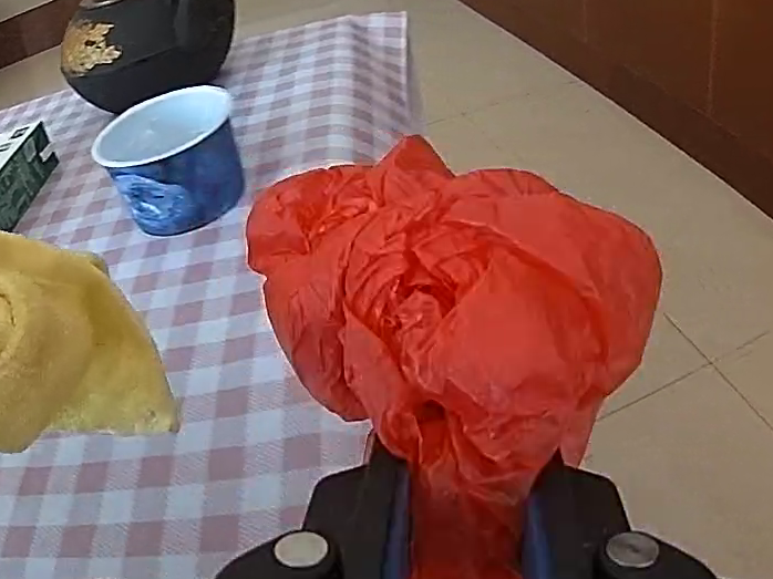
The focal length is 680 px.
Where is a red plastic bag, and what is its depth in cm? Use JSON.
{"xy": [472, 316], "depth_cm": 9.6}
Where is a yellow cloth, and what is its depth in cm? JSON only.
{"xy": [65, 355], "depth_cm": 15.4}
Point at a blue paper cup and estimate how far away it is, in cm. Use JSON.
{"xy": [171, 155], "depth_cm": 30.8}
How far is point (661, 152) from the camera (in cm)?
118.2
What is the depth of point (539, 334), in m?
0.095
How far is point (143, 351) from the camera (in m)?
0.180
